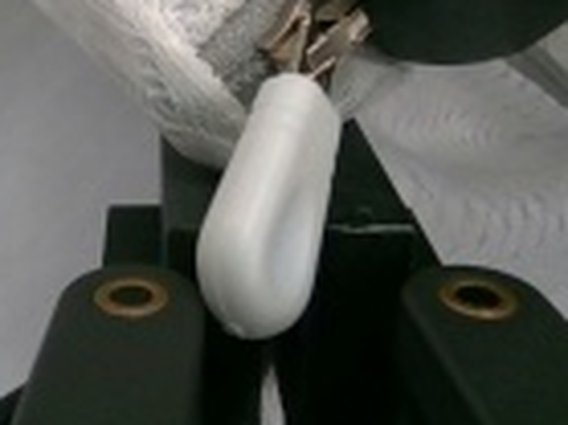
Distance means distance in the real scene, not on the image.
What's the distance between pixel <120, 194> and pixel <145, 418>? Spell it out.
Nine centimetres

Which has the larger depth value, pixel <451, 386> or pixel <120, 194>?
Pixel <120, 194>

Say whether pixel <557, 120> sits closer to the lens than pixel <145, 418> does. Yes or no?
No

